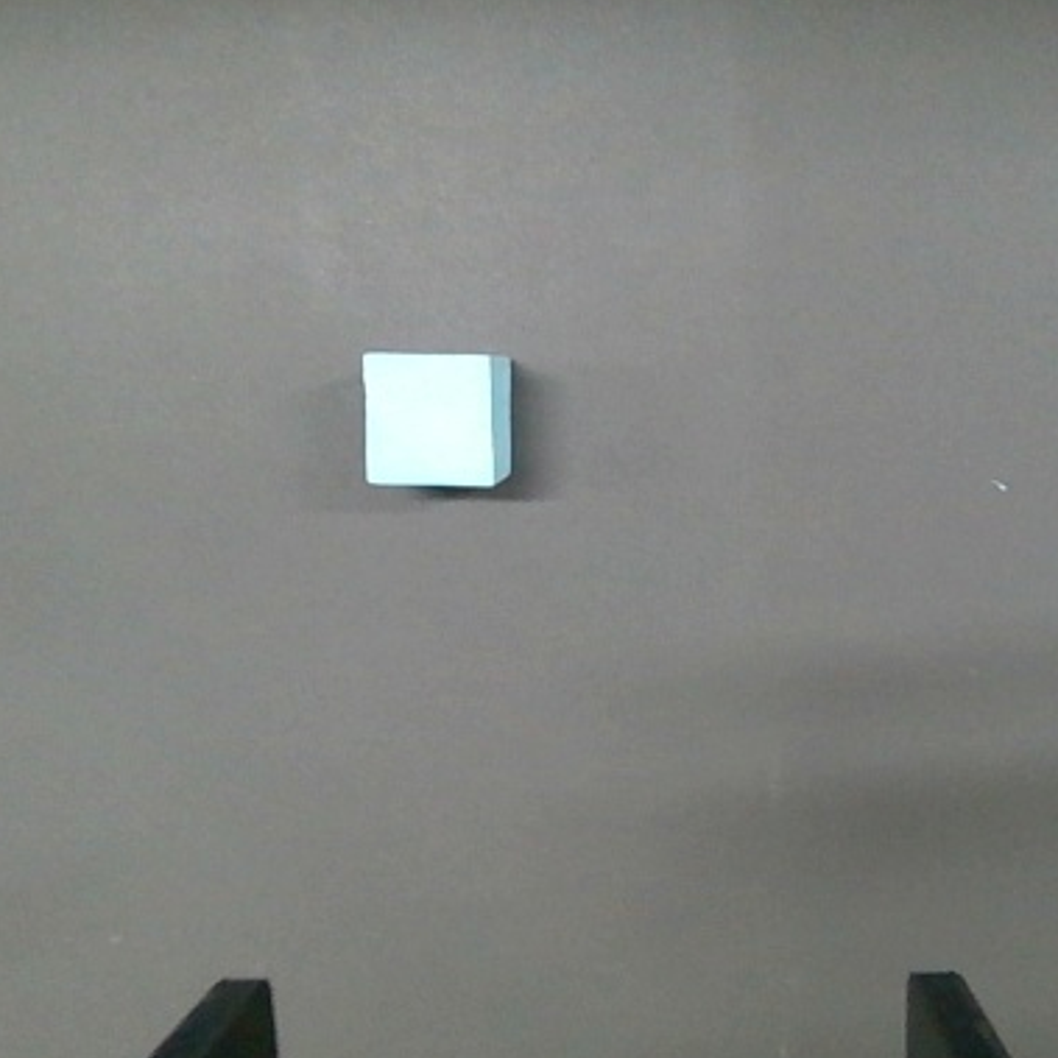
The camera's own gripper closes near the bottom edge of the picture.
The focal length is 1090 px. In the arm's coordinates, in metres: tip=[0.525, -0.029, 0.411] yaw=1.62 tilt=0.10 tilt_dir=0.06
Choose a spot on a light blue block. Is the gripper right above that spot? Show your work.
Light blue block: at (436, 408)
Going straight down, the gripper lands at: (643, 606)
Gap right in the image: about -0.089 m
Gap up in the image: about 0.103 m
Image right, in the arm's axes = (cos(yaw), sin(yaw)) = (cos(1.62), sin(1.62)) = (-0.049, 0.999)
Image up, in the arm's axes = (-sin(yaw), cos(yaw)) = (-0.999, -0.049)
Move = gap right * image right + gap up * image up = -0.089 * (-0.049, 0.999) + 0.103 * (-0.999, -0.049) = (-0.099, -0.094) m
Target = tip + move = (0.525, -0.029) + (-0.099, -0.094) = (0.426, -0.123) m
Distance to move = sqrt((-0.099)^2 + (-0.094)^2) = 0.137 m
Lined up (within 0.02 m)? 0.137 >= 0.02, so no
